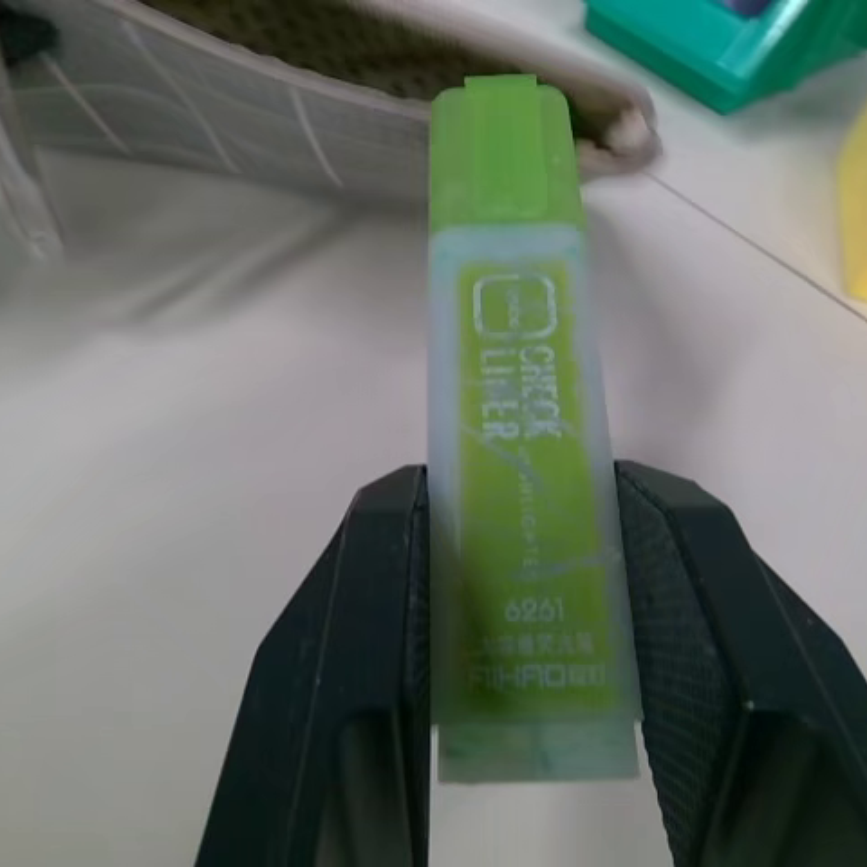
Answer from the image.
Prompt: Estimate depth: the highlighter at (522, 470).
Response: It's 8.5 centimetres away.

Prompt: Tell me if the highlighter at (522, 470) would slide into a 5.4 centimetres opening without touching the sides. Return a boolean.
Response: True

